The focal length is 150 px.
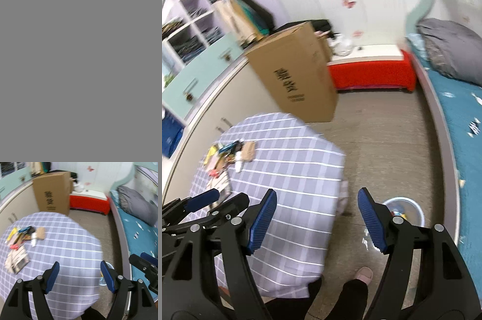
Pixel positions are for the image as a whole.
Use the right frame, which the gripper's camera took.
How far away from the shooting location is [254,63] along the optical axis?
2.818 feet

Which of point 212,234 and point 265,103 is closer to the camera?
point 212,234

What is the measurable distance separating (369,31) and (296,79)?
0.909 meters

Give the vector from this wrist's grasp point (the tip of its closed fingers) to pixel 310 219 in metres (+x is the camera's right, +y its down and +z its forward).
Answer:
(-0.018, 0.080, 0.133)

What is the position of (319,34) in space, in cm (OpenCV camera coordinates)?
(-1.4, -102.6, 92.7)

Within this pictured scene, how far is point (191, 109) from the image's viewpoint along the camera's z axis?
0.641 metres

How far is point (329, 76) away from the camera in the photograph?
119.1 cm

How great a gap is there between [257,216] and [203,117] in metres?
0.908

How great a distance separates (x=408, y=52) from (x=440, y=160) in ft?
3.474

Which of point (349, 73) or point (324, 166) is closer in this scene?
point (324, 166)

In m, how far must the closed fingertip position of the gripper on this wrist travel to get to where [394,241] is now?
0.079

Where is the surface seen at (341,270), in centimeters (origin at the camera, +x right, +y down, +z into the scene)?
(12.5, 67.6, 74.2)

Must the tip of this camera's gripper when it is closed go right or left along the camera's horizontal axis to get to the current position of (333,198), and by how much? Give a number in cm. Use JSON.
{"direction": "right", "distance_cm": 2.3}

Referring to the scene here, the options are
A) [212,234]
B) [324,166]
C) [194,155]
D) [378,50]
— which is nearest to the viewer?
[212,234]

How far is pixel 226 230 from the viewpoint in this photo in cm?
6.4

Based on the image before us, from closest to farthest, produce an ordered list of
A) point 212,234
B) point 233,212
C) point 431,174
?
point 212,234 → point 233,212 → point 431,174

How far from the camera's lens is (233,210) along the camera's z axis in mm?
117

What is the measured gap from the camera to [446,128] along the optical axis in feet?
1.800

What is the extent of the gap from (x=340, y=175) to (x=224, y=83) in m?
0.959

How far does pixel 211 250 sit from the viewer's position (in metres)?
0.060

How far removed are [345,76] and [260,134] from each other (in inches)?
43.78

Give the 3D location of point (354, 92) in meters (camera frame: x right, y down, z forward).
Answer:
(0.335, -0.674, 1.407)

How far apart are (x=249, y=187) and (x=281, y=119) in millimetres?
217

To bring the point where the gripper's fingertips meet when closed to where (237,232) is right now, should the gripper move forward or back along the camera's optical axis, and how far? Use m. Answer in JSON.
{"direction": "back", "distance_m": 0.065}

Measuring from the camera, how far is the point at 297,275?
218 millimetres

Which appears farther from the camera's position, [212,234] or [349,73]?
[349,73]

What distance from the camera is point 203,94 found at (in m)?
0.700
